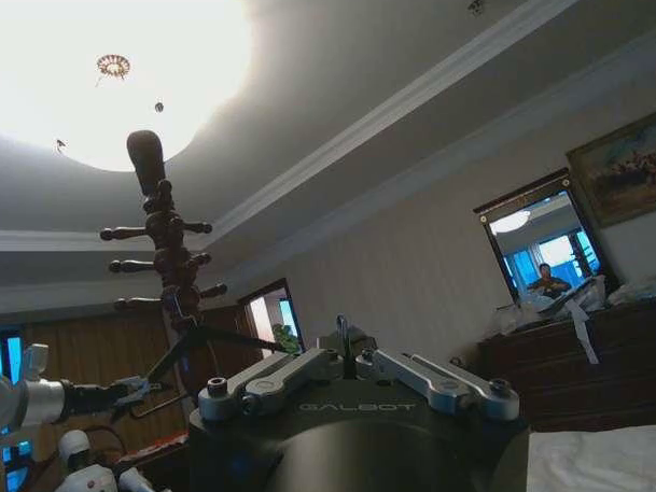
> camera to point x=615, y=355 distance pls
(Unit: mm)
around 2569 millimetres
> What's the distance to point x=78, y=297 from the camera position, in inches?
around 165.6 inches
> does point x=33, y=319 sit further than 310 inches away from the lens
no
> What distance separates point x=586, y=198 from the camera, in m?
around 3.082 metres
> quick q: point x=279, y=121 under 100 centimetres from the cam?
no
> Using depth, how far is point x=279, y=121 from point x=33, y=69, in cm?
around 138.5 centimetres
